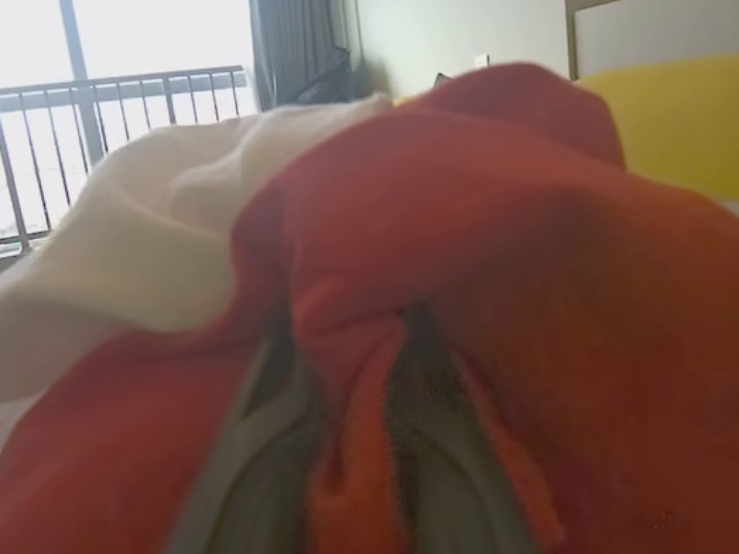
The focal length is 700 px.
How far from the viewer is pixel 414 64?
10.534 feet

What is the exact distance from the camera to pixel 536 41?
96.91 inches

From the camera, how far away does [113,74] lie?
3464 millimetres

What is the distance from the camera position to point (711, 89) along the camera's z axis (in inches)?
59.15

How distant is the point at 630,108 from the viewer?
1.73 metres

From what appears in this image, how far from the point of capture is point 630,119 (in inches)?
68.20

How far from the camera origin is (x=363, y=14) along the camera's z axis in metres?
3.54

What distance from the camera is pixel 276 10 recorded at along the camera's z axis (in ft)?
11.74

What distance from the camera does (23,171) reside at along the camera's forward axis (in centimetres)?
333.0
